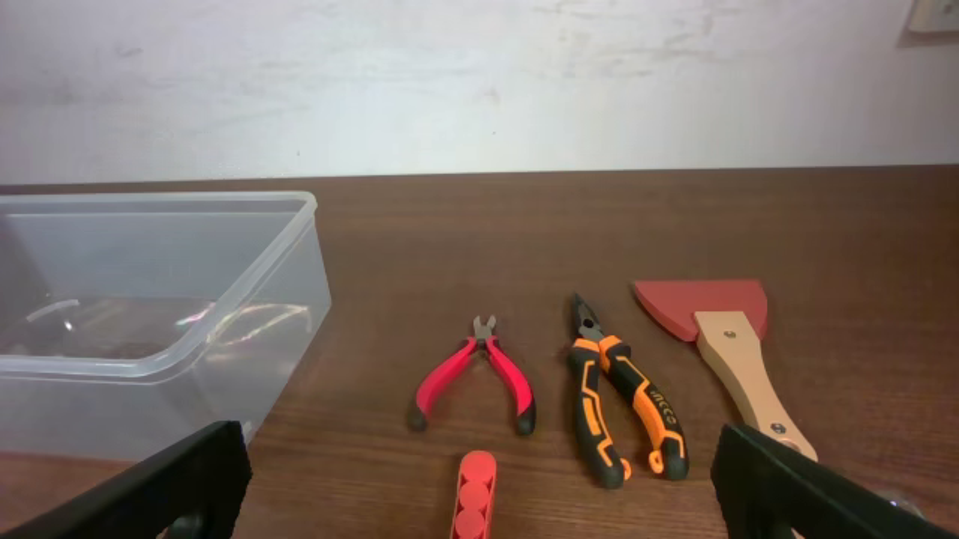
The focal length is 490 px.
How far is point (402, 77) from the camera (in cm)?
58.3
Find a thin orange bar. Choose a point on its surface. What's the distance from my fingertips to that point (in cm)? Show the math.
Where the fingertips would meet: pixel (474, 446), depth ≈ 9.5 cm
Thin orange bar: pixel (477, 494), depth ≈ 23.9 cm
Ahead = object depth − fingertip depth = 23.9 − 9.5 = 14.4 cm
Right of the fingertips ≈ 0.1 cm
Down from the fingertips ≈ 7.7 cm
Distance = √(ahead² + right² + down²) = √(14.4² + 0.1² + 7.7²) = 16.3 cm
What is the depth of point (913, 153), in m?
0.547
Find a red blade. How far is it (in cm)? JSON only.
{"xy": [672, 301], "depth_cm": 36.6}
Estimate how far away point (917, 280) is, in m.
0.381
